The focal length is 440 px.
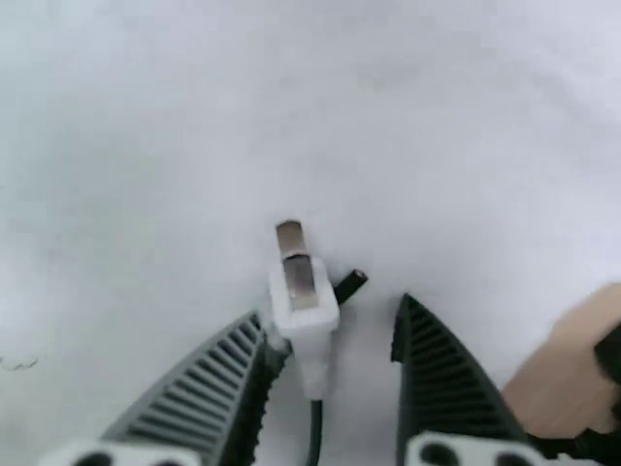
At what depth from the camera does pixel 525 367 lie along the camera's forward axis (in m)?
0.133

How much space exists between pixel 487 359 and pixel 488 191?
57mm

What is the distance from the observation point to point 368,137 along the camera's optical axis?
9.7 cm

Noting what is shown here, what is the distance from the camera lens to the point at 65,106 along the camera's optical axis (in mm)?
94

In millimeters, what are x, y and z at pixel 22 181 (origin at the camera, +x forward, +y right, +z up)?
(103, -65, 11)

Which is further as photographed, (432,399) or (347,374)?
(347,374)

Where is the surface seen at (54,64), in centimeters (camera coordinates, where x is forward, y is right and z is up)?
(8.9, -5.0, 3.3)

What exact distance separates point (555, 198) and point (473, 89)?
3.5 cm

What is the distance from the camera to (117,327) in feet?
0.415

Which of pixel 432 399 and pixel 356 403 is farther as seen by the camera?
pixel 356 403

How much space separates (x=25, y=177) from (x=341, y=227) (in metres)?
0.075

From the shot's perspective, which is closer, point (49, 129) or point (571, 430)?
point (49, 129)

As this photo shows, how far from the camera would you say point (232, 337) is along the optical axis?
11.0 centimetres

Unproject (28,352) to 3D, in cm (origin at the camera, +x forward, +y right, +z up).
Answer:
(13.2, -8.1, -3.8)

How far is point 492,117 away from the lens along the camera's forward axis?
0.094 m

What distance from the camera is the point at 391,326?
0.126 meters

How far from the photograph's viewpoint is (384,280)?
0.117 m

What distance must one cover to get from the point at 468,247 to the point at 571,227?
0.080 ft

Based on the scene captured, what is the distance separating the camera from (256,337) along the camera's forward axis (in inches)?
4.36

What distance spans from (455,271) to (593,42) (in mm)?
59

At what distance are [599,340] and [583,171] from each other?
5.7cm
